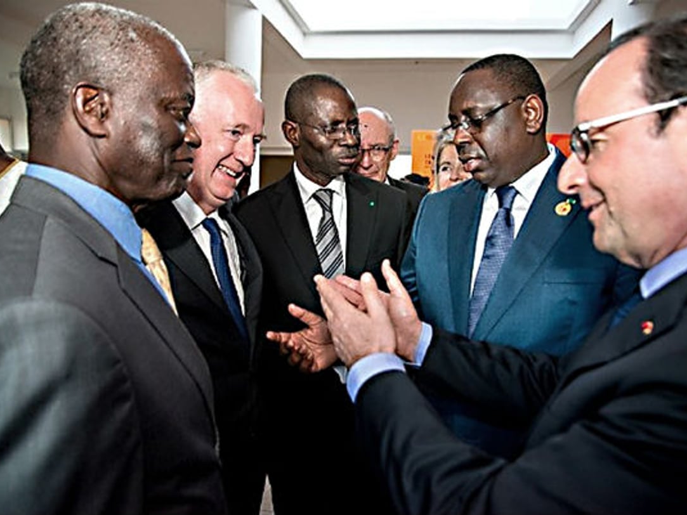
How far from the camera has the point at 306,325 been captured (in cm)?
222

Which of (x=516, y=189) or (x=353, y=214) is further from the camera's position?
(x=353, y=214)

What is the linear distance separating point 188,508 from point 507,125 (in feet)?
4.78

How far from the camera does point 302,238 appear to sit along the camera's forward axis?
91.3 inches

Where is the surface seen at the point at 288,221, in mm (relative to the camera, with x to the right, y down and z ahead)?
(-226, -152, 2352)

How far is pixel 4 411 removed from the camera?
2.44ft

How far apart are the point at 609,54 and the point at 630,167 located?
228 millimetres

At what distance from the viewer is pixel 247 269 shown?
6.47 feet

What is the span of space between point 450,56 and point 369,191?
232 inches

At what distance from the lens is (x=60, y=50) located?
101 cm

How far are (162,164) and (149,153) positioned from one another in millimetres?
39

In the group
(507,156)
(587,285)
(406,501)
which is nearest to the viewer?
(406,501)

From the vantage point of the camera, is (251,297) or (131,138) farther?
(251,297)

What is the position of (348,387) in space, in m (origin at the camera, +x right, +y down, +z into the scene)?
(0.01, 0.26, 1.15)

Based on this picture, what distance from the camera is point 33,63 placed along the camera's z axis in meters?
1.03

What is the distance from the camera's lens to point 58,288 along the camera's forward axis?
80 centimetres

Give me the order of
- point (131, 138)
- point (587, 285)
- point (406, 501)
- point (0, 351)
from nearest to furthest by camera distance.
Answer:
point (0, 351)
point (406, 501)
point (131, 138)
point (587, 285)

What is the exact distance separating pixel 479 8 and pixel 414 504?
8.03 metres

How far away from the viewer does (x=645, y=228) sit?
96 cm

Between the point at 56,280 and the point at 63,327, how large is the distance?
8 centimetres

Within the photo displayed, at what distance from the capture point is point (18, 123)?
29.1 feet

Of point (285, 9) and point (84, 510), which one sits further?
point (285, 9)

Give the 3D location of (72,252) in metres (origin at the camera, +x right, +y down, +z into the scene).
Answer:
(-0.42, -0.01, 0.89)
